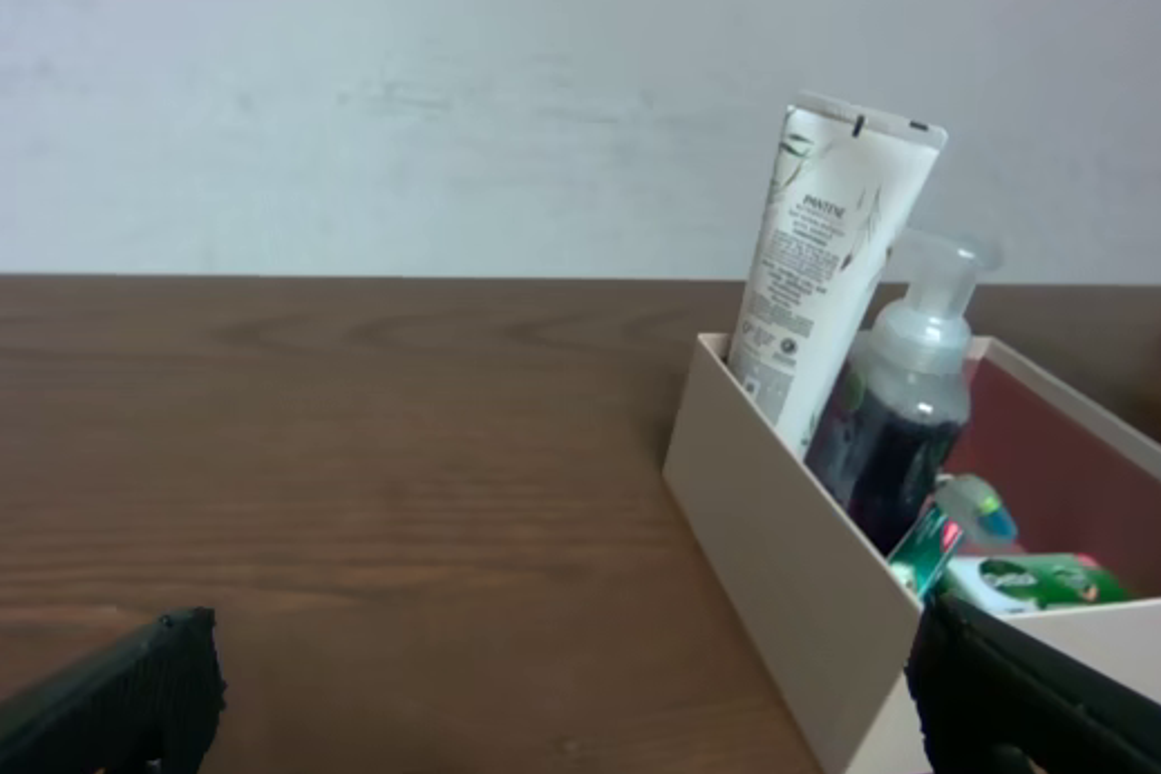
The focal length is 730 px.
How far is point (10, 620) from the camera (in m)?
0.28
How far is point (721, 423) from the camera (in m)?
0.34
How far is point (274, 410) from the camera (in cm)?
42.5
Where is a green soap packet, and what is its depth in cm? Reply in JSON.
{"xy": [1010, 584], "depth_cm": 32.8}
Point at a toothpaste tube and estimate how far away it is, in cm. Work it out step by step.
Position in the image: (855, 150)
Endpoints: (760, 243), (872, 294)
Apparent span = sqrt((872 - 760)**2 + (294 - 243)**2) = 123 px
Physical span ~ 5.4 cm
Depth = focal length * physical span / apparent span = 730 * 5.4 / 123 = 32.0 cm
